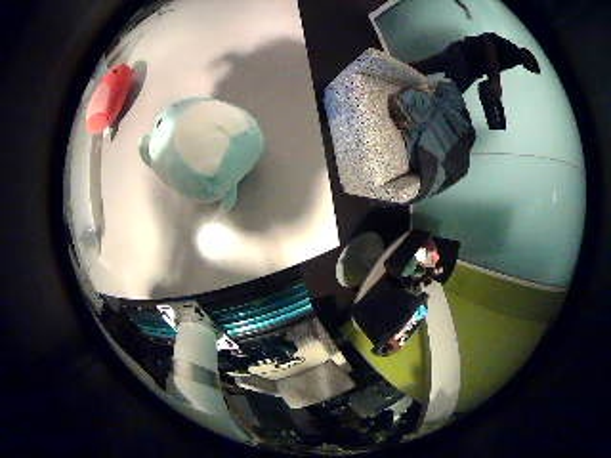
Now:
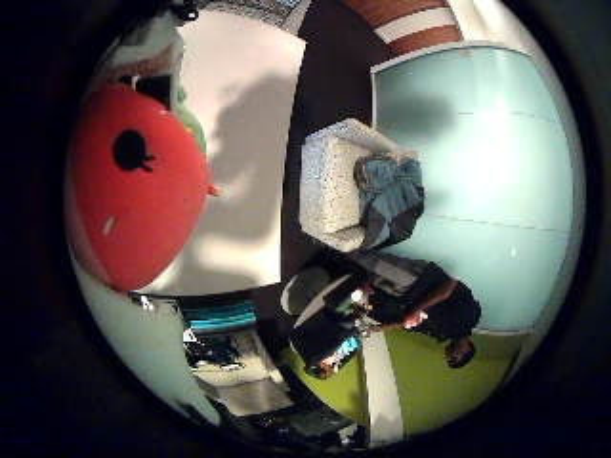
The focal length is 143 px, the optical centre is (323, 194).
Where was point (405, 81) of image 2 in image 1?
[408, 17]
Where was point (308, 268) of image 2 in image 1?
[357, 236]
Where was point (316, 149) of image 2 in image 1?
[341, 94]
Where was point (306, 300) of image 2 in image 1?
[364, 270]
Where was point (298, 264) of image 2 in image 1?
[349, 231]
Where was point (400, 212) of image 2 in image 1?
[451, 146]
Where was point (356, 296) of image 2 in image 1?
[420, 256]
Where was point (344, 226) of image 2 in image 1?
[395, 174]
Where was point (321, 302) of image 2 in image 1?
[382, 268]
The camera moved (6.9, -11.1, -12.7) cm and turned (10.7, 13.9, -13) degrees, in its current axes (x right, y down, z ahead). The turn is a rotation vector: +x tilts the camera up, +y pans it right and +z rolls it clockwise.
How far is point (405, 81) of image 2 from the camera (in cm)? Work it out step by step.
Same point in image 1: (408, 17)
Lens distortion: too large to triangulate
Depth by eye ~ 151.6 cm
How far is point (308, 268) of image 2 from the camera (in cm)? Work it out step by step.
Same point in image 1: (357, 236)
Lens distortion: small
Without the rotation = (357, 236) rotated by (-10.7, -13.9, 13) degrees = (309, 269)
Shift in x = 309 - 308 = 1 px, too small to triangulate
Depth by eye ~ 136.8 cm
